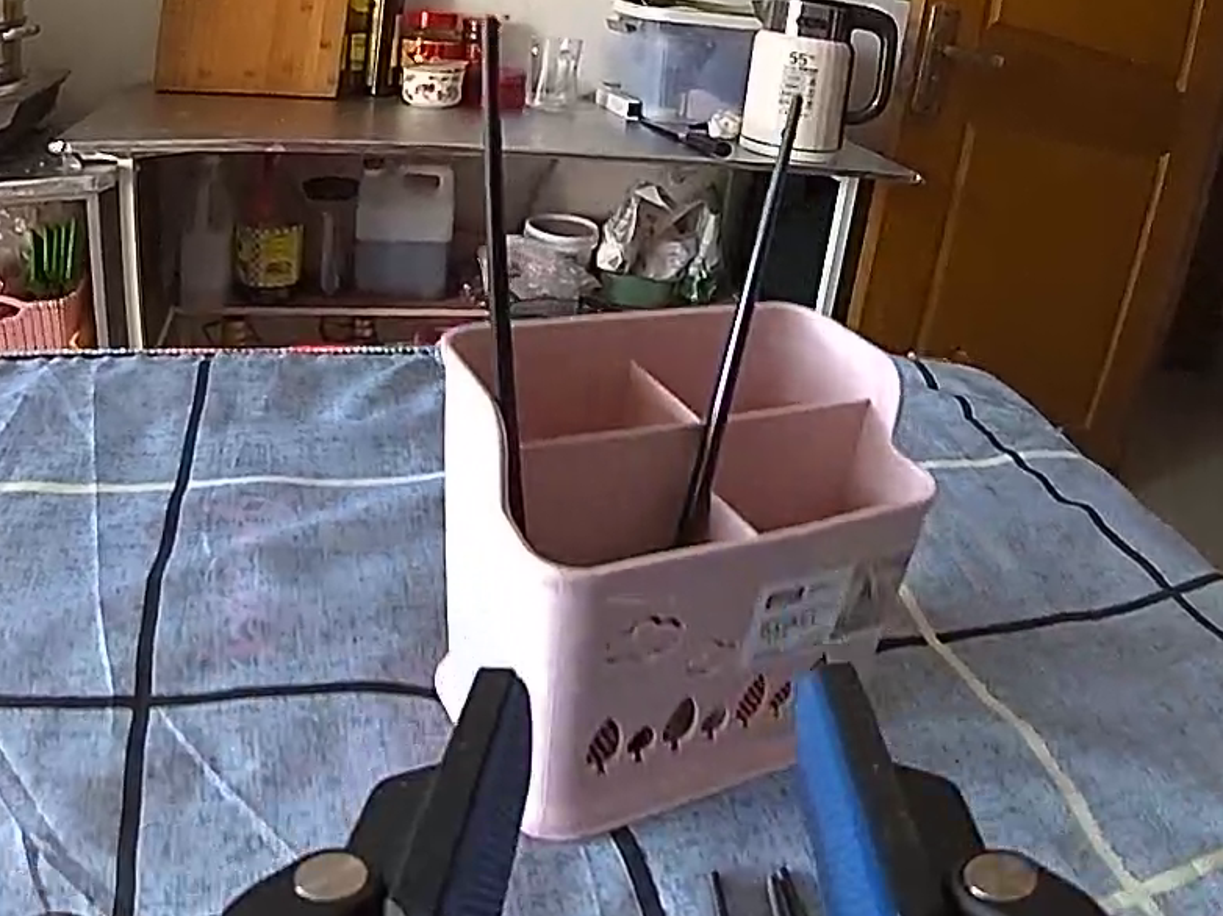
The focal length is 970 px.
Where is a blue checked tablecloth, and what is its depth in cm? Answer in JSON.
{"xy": [46, 621], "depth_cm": 32.7}
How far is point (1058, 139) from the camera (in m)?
1.54
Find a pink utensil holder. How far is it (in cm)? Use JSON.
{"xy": [673, 574], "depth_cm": 26.2}
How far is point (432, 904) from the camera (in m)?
0.07
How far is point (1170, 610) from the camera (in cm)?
45.0
